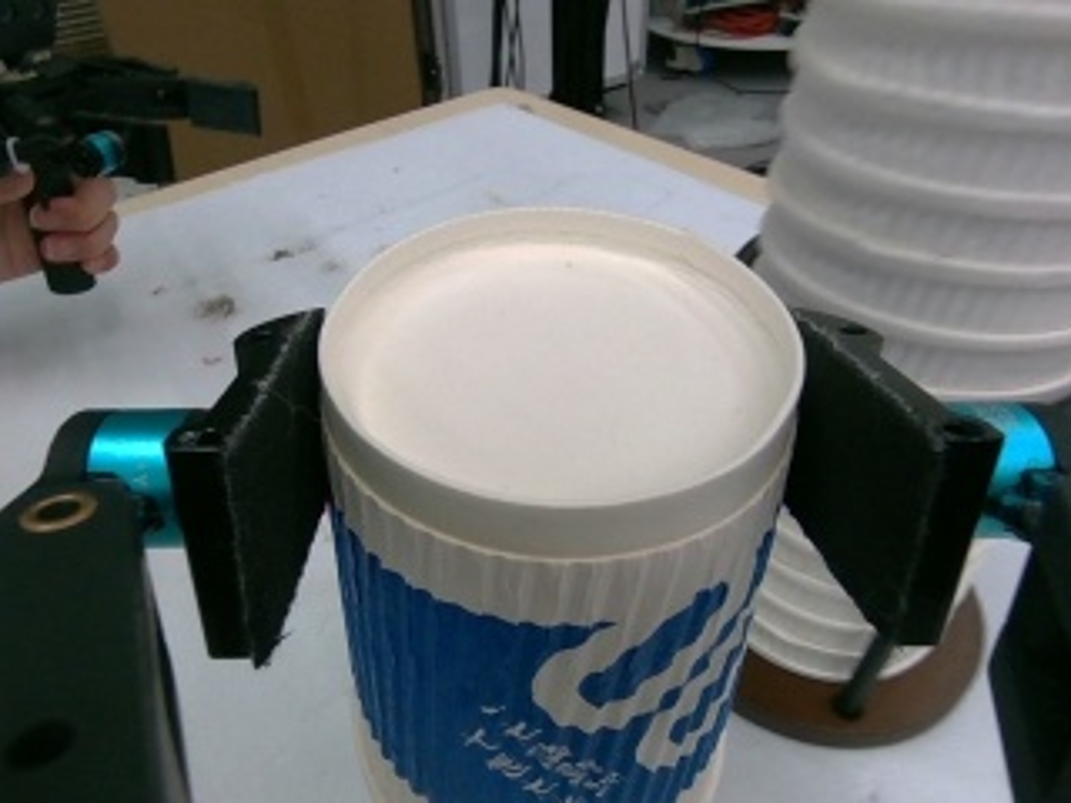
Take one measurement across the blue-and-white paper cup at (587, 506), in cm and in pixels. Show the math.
Actual size: about 5.4 cm
Edge pixels: (336, 506), (778, 506)
Size in pixels = 778 - 336 = 442 px
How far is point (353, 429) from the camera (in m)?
0.08
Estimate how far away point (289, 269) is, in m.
0.47
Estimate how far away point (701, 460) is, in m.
0.08
